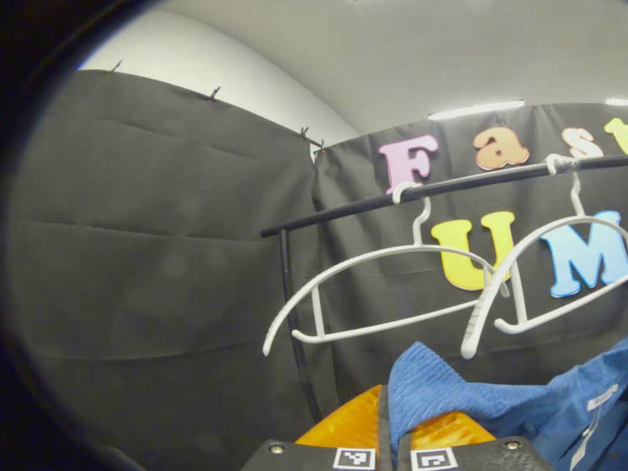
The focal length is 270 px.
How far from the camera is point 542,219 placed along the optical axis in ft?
2.16

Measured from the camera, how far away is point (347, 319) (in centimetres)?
97.7

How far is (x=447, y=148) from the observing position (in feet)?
3.25

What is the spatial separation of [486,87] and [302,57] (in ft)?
6.05

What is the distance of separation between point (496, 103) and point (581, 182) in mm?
2150

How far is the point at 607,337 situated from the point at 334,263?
112.5 cm

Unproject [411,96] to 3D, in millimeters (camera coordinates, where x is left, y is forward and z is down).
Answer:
(-903, 2282, -1715)

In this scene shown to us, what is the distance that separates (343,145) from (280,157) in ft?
1.21

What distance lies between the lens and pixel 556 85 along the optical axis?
1.27 meters

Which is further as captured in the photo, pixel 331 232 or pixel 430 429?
pixel 331 232

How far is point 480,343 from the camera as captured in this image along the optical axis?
64.1 centimetres

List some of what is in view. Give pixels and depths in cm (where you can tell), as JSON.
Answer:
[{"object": "blue knit garment", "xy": [566, 409]}, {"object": "black rail", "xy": [492, 176], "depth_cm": 25.9}]

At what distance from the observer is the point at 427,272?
84.2 cm

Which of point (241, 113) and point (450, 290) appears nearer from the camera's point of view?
point (450, 290)

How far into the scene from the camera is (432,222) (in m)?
0.94

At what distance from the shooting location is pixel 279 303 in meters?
0.95

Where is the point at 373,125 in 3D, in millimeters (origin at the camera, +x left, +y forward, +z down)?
(-640, 2920, -1552)

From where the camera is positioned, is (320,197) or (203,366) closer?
(203,366)
